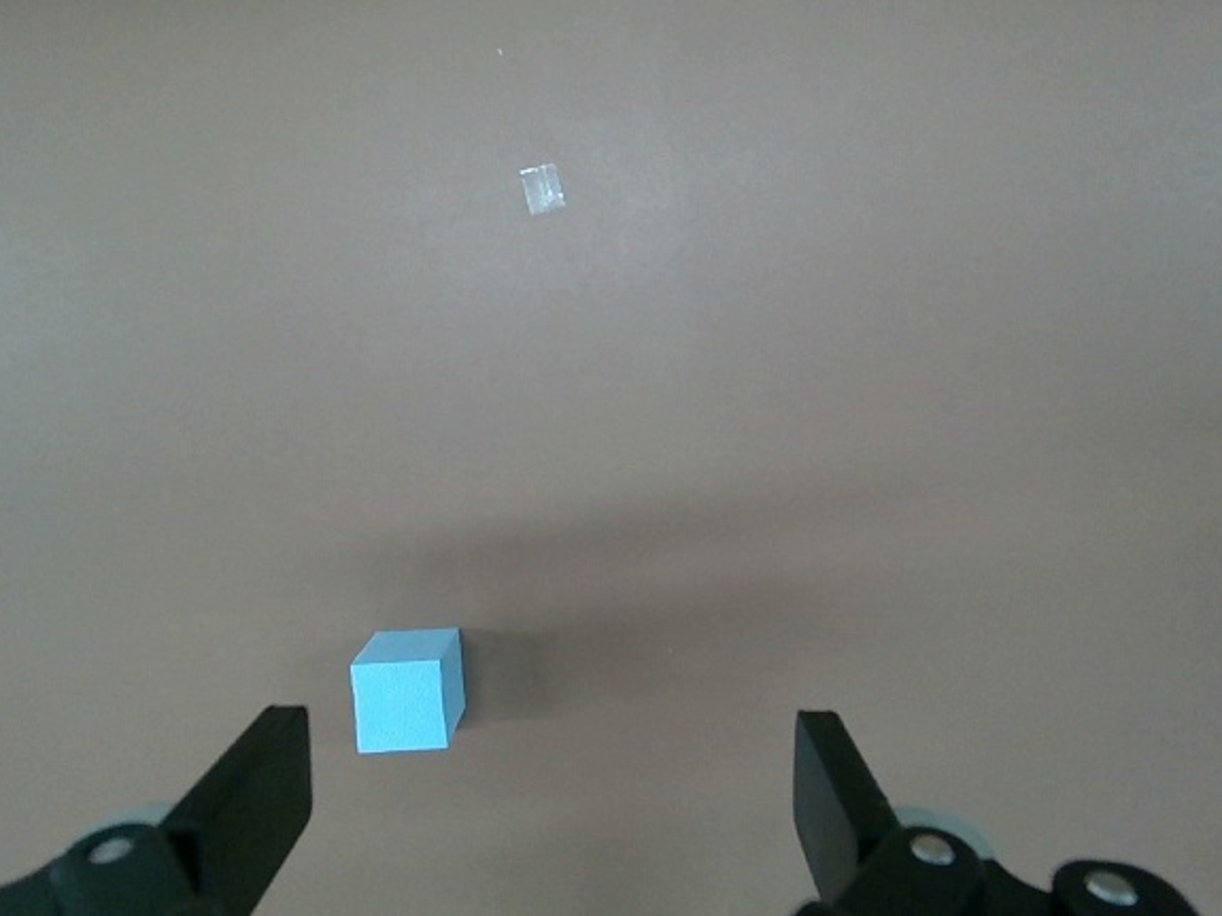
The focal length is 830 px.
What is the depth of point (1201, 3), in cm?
53.2
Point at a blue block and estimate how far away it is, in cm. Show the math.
Location: (411, 670)
Edges: (404, 633), (411, 749)
Apparent span = √((411 - 404)² + (749 - 633)²) = 116 px
Real span ≈ 7.6 cm
Depth = focal length · real span / apparent span = 830 · 7.6 / 116 = 54.4 cm
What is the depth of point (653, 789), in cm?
59.3
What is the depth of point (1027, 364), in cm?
55.9
